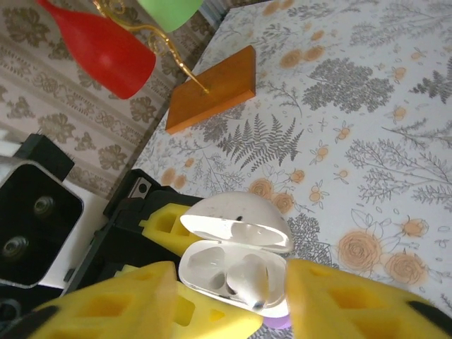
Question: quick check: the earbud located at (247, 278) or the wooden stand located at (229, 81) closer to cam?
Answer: the earbud

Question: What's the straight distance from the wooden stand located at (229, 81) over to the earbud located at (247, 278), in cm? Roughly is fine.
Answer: about 47 centimeters

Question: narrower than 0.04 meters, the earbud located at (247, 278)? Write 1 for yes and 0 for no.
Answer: 1

